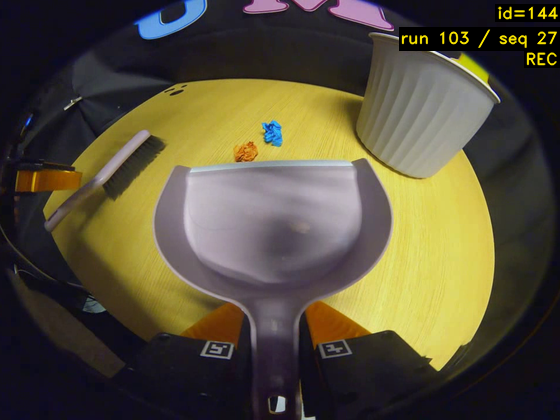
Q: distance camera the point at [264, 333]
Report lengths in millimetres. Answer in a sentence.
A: The camera is 90 millimeters from the point at [264, 333].
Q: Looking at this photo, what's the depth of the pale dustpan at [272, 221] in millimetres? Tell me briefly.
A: Approximately 181 millimeters.
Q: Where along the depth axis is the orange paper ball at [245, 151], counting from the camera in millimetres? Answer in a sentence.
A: It's about 262 millimeters away.
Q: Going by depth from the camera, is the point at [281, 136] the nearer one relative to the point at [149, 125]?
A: yep
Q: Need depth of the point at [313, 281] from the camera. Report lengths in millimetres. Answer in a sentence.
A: I'd say 152 millimeters.
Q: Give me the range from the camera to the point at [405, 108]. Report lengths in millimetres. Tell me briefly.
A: 177 millimeters.
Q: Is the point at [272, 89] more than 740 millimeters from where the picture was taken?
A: nope
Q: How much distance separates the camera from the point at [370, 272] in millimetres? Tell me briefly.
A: Maybe 185 millimeters.
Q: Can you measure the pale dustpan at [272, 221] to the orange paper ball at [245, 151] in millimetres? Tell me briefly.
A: Just about 144 millimeters.
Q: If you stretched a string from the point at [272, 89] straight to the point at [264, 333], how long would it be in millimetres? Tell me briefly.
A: Close to 576 millimeters.
